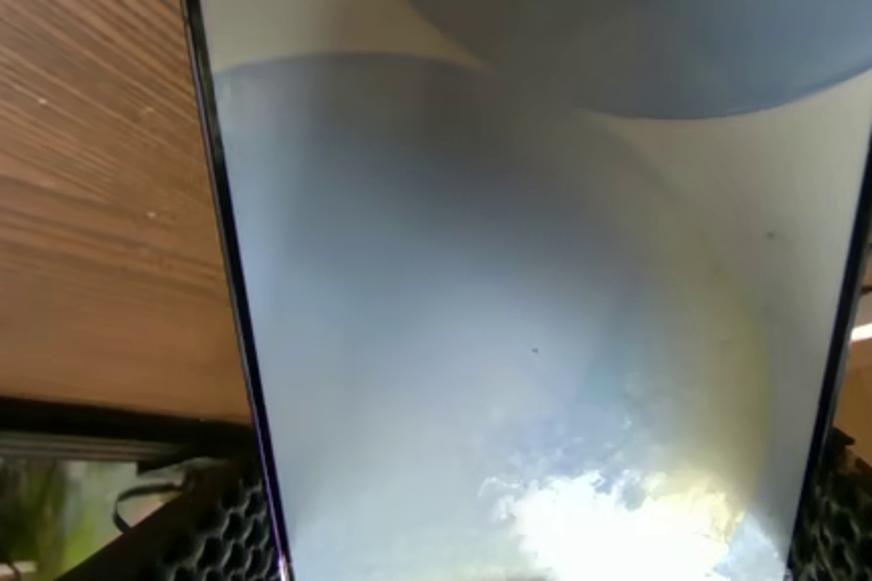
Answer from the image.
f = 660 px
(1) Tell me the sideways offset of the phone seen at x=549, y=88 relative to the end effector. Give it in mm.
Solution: 5 millimetres right
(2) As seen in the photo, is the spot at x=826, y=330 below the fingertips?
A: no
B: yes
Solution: A
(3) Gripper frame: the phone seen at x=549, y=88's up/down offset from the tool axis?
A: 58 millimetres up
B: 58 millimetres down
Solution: A
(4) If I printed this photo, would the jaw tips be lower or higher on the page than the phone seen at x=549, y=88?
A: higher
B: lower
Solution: B
